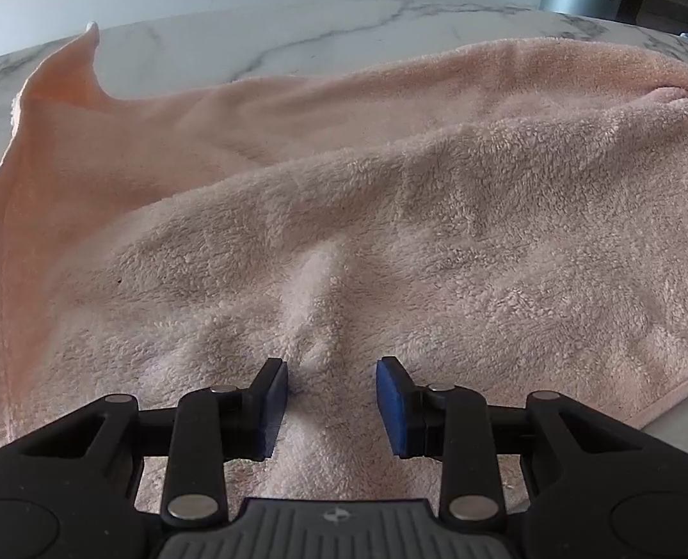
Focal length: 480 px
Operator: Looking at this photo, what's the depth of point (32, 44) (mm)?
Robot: approx. 1092 mm
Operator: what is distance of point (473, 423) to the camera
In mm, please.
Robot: approx. 88 mm
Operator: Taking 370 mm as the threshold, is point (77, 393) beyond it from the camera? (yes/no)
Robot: no
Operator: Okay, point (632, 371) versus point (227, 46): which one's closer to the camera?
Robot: point (632, 371)
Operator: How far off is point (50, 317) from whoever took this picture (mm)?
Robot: approx. 171 mm
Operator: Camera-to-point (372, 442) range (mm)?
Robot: approx. 151 mm
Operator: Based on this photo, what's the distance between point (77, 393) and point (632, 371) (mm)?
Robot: approx. 218 mm
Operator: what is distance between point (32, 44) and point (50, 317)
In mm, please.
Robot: approx. 1431 mm
